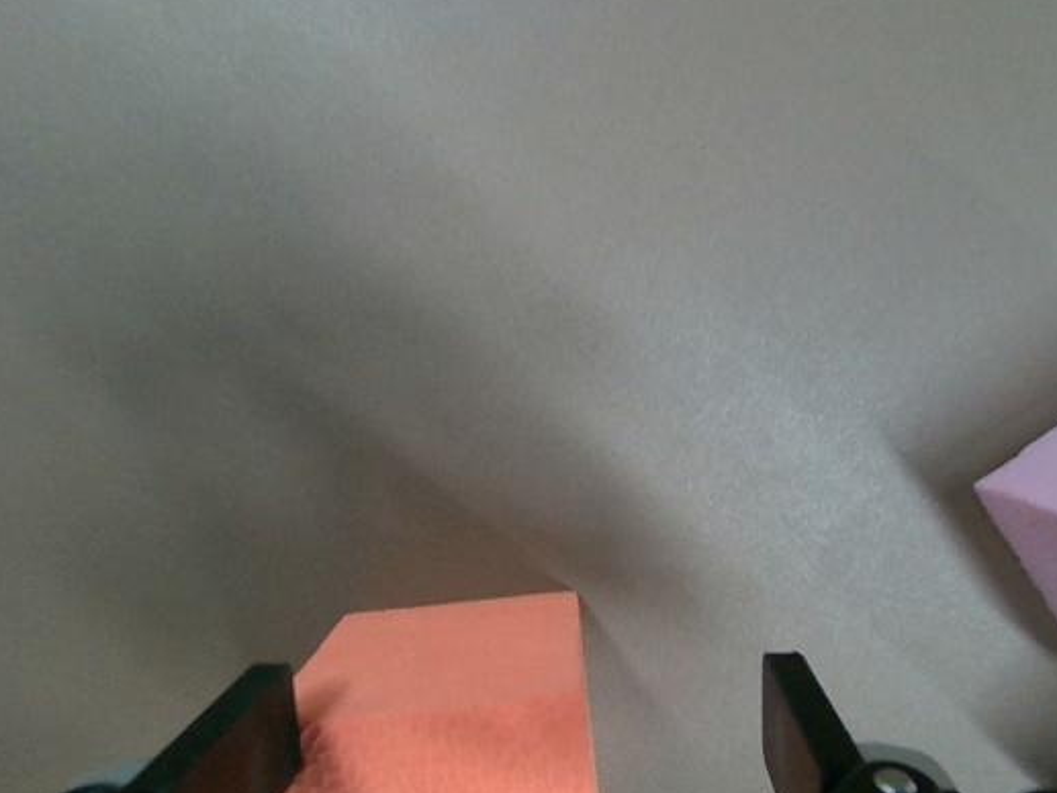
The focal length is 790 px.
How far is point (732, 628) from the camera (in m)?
0.198
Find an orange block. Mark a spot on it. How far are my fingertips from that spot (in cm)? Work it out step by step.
Where the fingertips would meet: at (531, 669), depth ≈ 16.4 cm
Orange block: at (444, 714), depth ≈ 13.6 cm
Ahead = object depth - fingertip depth = 13.6 - 16.4 = -2.8 cm
Right of the fingertips ≈ -1.3 cm
Down from the fingertips ≈ -0.2 cm
Total distance = √(ahead² + right² + down²) = √((-2.8)² + (-1.3)² + (-0.2)²) = 3.1 cm
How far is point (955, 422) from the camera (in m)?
0.198
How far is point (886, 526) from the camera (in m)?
0.198
